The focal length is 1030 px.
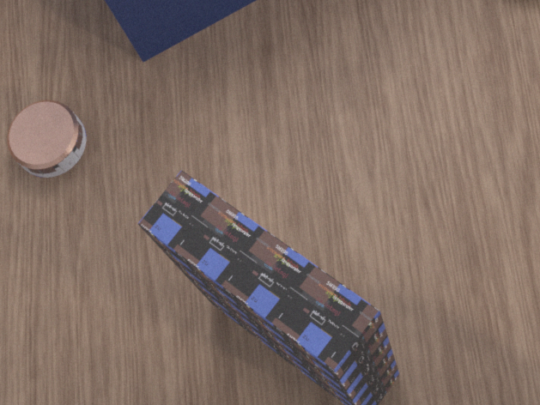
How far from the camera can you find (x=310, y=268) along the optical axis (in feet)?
2.606

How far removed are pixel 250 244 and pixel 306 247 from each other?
0.944 ft

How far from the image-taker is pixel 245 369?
1.059m

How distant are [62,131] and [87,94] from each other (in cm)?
7.2

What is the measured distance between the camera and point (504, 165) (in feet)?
3.558

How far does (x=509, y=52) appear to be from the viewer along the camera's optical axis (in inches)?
44.35

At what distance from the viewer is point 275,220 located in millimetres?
1108

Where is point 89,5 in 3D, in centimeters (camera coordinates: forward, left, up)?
(124.2, 21.8, 23.9)

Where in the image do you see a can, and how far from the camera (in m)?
(46, 138), 1.151 m

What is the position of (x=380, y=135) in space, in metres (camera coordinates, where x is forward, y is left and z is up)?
(1.120, -0.121, 0.073)

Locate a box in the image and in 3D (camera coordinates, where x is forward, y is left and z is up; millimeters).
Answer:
[276, 293], at (792, -5, -71)

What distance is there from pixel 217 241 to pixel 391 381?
0.954 ft

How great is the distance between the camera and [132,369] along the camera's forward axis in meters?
1.080

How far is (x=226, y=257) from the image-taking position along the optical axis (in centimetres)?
80.9

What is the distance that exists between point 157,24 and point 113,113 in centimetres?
11.7

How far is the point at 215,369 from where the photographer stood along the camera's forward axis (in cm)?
106.4
